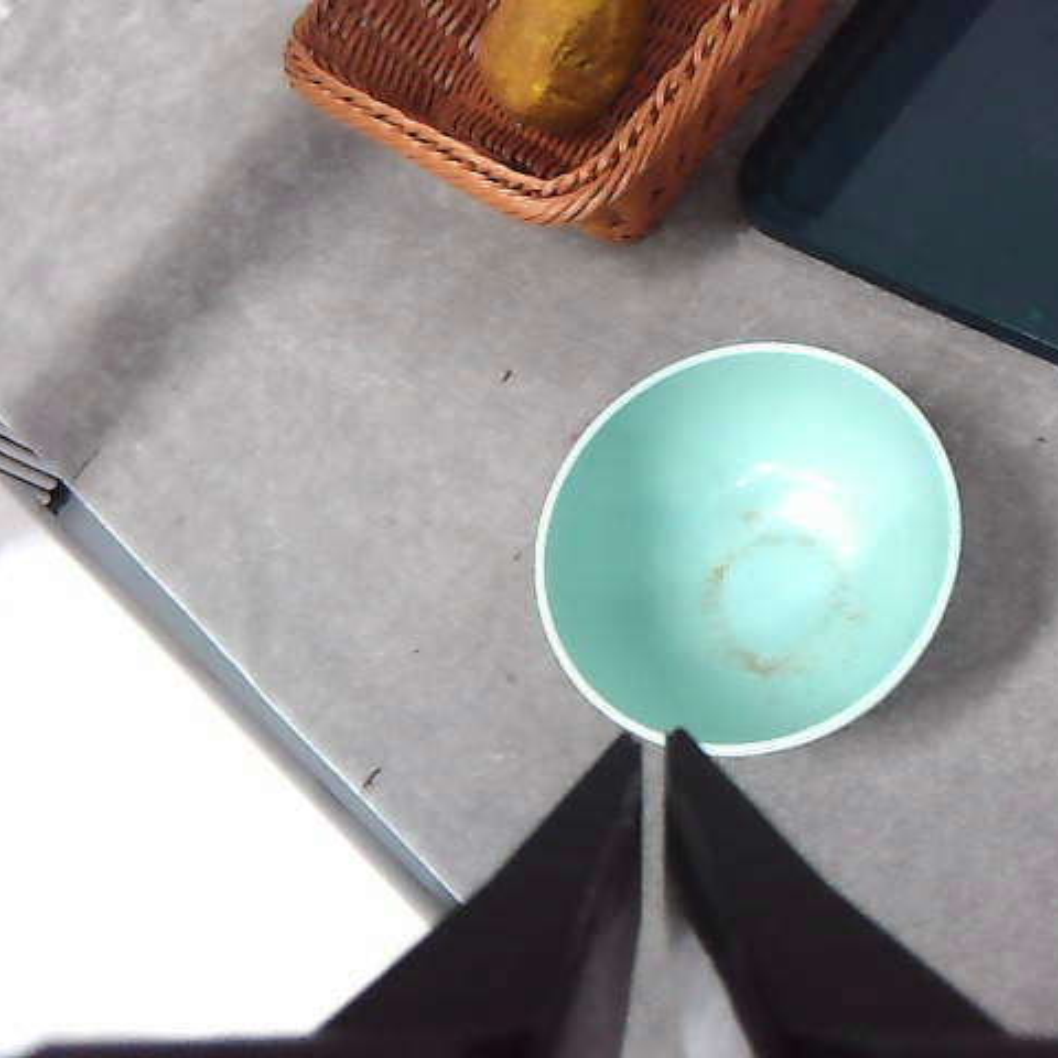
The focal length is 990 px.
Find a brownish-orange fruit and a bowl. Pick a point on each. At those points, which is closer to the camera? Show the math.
Brownish-orange fruit: at (560, 54), depth ≈ 37.9 cm
Bowl: at (746, 547), depth ≈ 32.8 cm
Depths: 32.8 < 37.9
Answer: bowl
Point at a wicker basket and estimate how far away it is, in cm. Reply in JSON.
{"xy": [589, 168], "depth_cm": 32.9}
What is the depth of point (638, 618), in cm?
31.4
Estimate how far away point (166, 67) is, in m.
0.546
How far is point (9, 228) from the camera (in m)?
0.544
